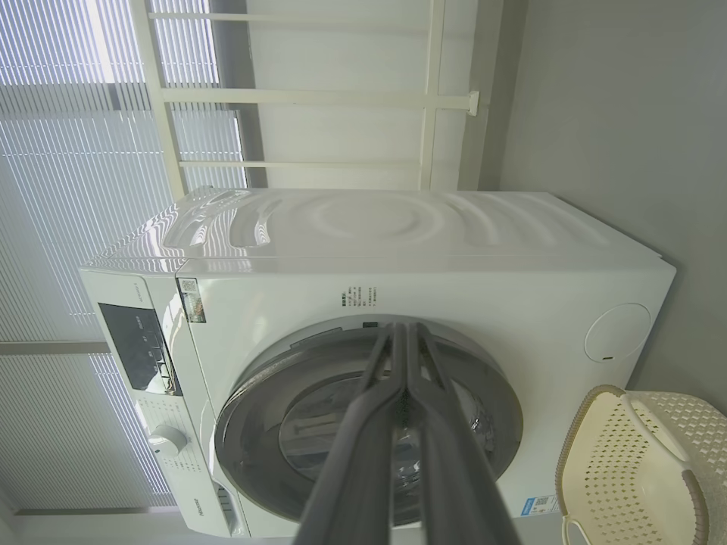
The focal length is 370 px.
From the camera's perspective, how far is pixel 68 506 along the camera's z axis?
2.22m

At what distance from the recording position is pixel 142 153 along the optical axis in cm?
150.0

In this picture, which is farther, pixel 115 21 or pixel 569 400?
pixel 115 21

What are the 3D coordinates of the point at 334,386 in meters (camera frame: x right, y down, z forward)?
(-0.044, 0.168, 0.543)

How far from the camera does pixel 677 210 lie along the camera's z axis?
52.0cm

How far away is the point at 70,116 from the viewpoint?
57.45 inches

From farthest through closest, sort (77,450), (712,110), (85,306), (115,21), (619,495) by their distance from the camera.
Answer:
(77,450)
(85,306)
(115,21)
(619,495)
(712,110)

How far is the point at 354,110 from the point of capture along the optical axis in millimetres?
1310

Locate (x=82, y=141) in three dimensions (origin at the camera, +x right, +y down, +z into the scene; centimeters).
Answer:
(-105.1, -48.9, 148.7)

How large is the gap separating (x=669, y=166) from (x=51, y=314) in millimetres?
2258

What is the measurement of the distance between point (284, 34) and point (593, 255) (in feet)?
3.79

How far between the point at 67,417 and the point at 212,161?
1.62 meters

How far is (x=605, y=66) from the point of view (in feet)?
2.29

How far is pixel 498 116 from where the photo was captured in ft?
3.71

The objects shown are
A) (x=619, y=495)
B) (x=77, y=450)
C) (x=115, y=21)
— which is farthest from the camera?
(x=77, y=450)

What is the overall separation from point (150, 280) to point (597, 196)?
77.8 cm

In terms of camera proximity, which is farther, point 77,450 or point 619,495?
point 77,450

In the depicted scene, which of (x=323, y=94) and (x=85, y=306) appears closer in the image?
(x=323, y=94)

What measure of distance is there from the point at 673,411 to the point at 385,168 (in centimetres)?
115.4

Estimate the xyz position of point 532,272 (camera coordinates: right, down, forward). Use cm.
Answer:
(22.8, -0.1, 48.8)

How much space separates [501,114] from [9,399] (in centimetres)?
258.9

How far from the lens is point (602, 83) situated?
709 mm

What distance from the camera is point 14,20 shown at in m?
1.32
